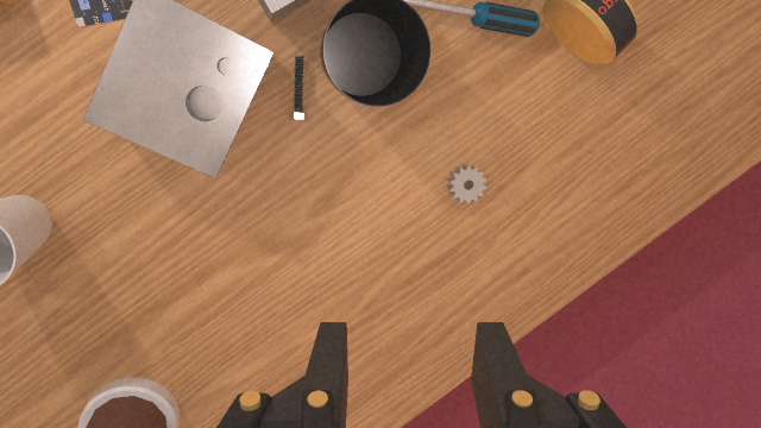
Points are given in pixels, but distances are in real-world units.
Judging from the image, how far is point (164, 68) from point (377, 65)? approx. 189 millimeters
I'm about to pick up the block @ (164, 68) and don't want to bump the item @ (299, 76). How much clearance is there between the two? approx. 18 millimeters
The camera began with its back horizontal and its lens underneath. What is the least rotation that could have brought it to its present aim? approx. 17°
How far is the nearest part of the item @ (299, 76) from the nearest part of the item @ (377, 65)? approx. 14 millimeters
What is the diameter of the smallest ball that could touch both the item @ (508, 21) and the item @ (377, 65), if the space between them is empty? approx. 14 millimeters
